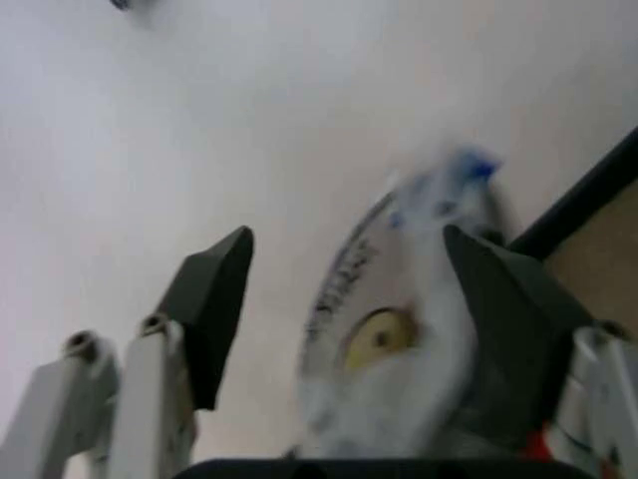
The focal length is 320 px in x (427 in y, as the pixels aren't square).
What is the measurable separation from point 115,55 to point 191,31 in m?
0.101

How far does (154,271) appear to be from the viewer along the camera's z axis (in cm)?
51.3

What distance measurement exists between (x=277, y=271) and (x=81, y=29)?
34.3cm

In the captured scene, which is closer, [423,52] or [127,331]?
[423,52]

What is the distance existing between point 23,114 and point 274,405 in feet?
1.691

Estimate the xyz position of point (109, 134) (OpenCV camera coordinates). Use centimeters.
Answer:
(-27.8, -10.8, 43.4)

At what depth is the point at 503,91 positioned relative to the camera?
0.416 m

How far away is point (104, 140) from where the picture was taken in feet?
1.434

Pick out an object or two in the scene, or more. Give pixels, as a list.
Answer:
- bag (399, 330)

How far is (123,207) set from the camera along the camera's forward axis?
1.550 feet

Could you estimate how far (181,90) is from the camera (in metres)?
0.415

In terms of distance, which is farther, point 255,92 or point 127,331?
point 127,331

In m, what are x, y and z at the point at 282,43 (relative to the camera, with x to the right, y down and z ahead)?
(-0.040, -0.181, 0.396)

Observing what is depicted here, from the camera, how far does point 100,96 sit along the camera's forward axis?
1.366 ft

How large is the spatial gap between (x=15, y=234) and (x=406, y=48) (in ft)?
1.962

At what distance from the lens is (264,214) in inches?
18.82

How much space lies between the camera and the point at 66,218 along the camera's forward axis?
479 millimetres
